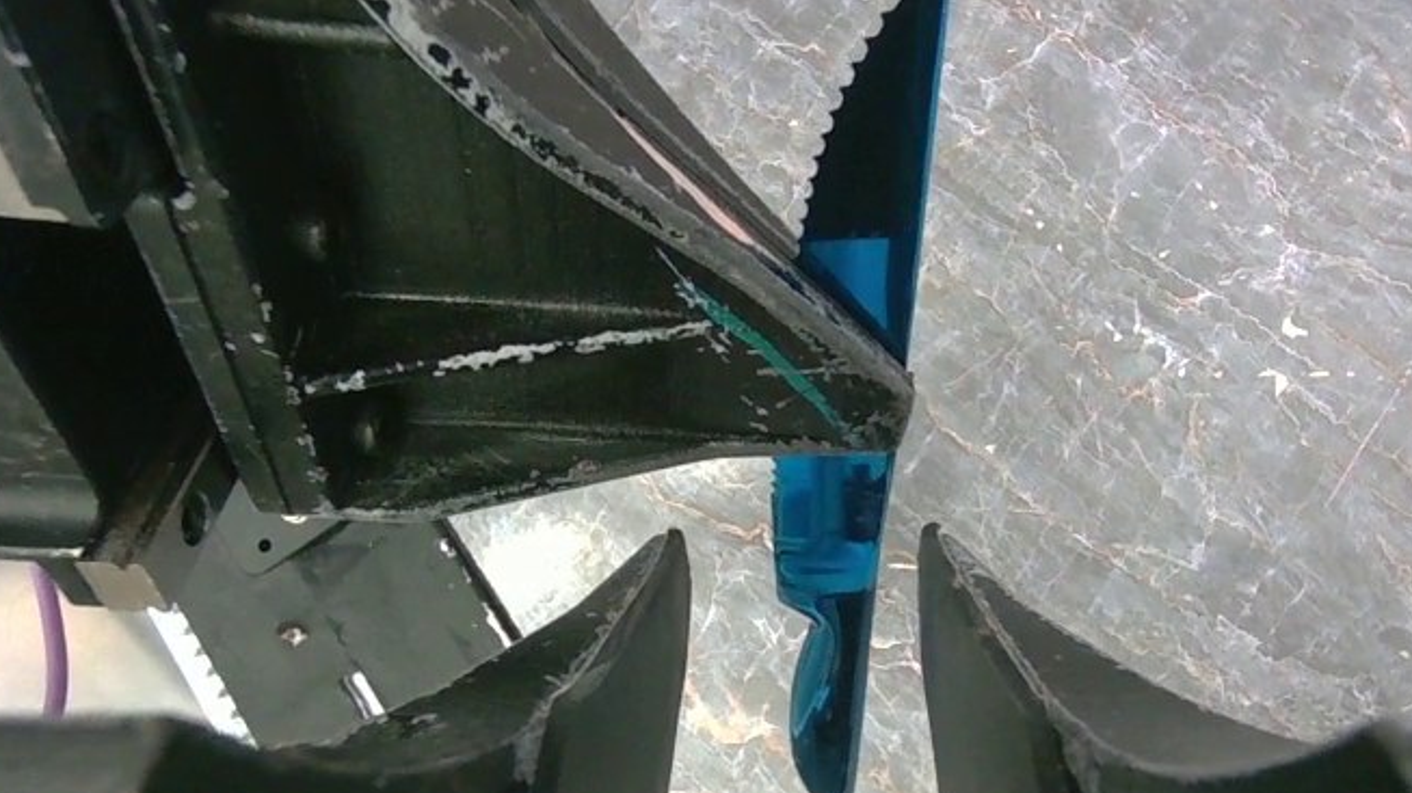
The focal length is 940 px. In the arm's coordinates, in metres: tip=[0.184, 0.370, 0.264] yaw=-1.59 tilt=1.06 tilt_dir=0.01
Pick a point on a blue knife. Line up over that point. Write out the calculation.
Blue knife: pixel (866, 208)
Going straight down, the gripper lands at: (808, 559)
Offset right in the picture ≈ 0.010 m
Offset up in the picture ≈ 0.042 m
Picture right, in the arm's axes = (cos(yaw), sin(yaw)) = (cos(-1.59), sin(-1.59)) = (-0.019, -1.000)
Picture up, in the arm's axes = (-sin(yaw), cos(yaw)) = (1.000, -0.019)
Move = offset right · picture right + offset up · picture up = 0.010 · (-0.019, -1.000) + 0.042 · (1.000, -0.019) = (0.042, -0.011) m
New position = tip + move = (0.184, 0.370) + (0.042, -0.011) = (0.226, 0.359) m
Distance to move = √(0.042² + (-0.011)²) = 0.043 m
Lined up before the move (within 0.02 m)? 0.043 ≥ 0.02, so no
